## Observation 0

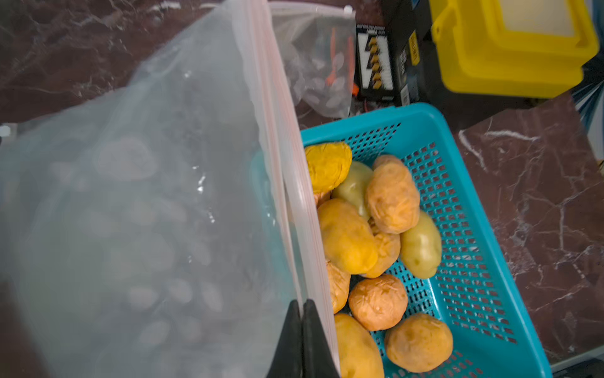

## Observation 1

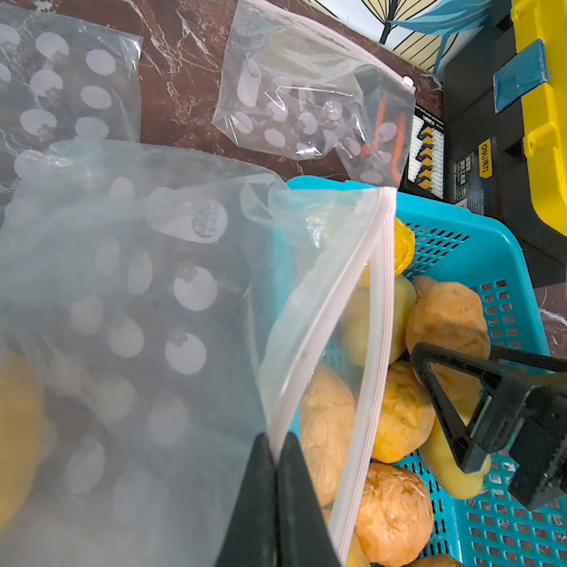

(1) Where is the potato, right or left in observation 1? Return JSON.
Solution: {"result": "right"}
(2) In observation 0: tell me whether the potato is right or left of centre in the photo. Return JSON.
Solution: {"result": "right"}
